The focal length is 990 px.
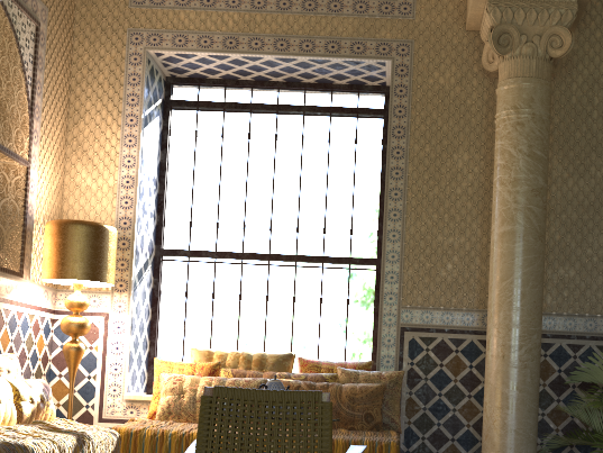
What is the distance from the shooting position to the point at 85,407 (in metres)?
11.2

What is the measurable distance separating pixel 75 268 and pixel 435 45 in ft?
15.4

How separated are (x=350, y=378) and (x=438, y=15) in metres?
4.27

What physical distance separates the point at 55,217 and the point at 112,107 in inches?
56.3

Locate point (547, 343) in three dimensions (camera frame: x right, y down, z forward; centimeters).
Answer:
(274, 129, 1087)

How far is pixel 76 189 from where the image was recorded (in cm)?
1166

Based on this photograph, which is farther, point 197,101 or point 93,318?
point 197,101

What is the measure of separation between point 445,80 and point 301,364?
3606 millimetres

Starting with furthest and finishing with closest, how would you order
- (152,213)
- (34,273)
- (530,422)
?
(152,213), (34,273), (530,422)

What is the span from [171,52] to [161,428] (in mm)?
4451

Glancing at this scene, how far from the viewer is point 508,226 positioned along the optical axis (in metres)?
10.2

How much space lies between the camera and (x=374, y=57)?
11.6m

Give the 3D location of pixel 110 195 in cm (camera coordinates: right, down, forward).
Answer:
(-216, -34, 1161)

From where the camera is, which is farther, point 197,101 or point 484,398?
point 197,101

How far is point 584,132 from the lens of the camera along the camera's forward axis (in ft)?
36.8

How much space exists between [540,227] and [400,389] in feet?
7.44

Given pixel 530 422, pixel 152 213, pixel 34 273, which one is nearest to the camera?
pixel 530 422

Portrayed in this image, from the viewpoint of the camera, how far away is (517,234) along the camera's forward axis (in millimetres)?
10174

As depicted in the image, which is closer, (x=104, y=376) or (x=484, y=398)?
(x=484, y=398)

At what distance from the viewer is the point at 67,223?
1041 cm

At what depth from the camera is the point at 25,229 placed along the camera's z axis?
413 inches

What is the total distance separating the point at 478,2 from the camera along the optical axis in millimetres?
10711

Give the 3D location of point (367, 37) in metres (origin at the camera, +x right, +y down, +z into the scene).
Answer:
(0.77, -2.13, 11.63)
